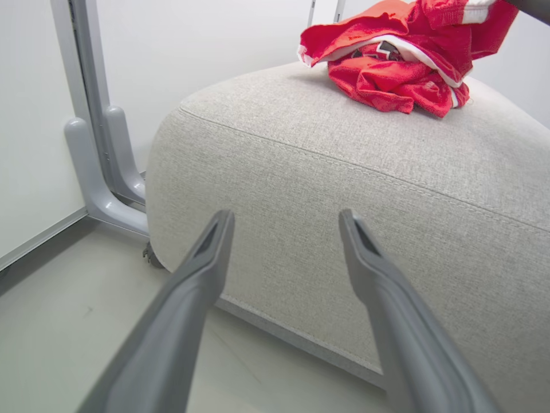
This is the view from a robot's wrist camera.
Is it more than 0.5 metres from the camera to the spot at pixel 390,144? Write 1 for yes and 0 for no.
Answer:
0
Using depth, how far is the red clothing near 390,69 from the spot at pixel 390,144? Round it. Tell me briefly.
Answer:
Roughly 0.10 metres in a straight line.
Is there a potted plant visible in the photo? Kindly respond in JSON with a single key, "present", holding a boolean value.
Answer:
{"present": false}
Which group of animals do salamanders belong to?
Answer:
Amphibians
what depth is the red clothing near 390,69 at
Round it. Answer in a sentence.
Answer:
Its depth is about 0.29 metres.
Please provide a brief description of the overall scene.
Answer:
A rounded, upholstered piece of furniture in light grey fabric occupies much of the view, with a bundle of red and white fabric resting on top. White panels with grey supports stand behind it and to the left. Two grey gripper fingers extend into the foreground.
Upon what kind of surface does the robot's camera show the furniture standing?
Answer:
A smooth, pale grey floor
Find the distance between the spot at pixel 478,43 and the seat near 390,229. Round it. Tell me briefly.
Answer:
0.25 metres
